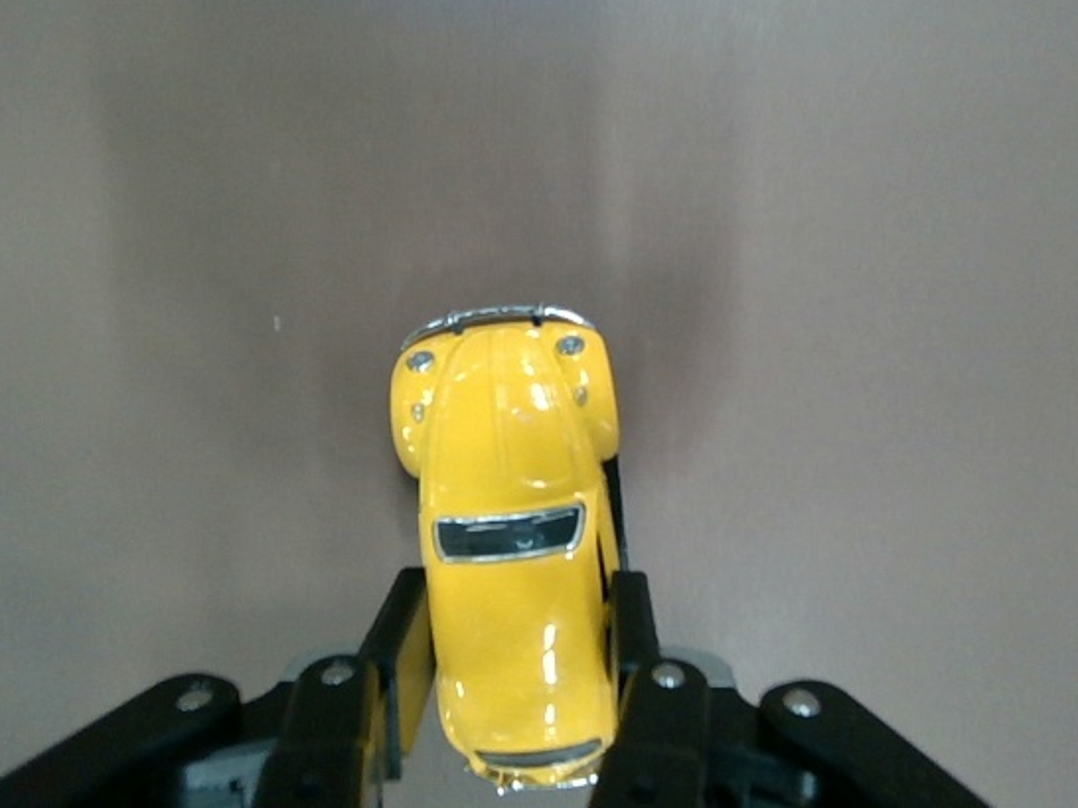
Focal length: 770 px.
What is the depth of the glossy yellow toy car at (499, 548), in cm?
15.2
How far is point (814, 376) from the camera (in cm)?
17.2
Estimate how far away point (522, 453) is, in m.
0.143
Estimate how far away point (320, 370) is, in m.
0.172
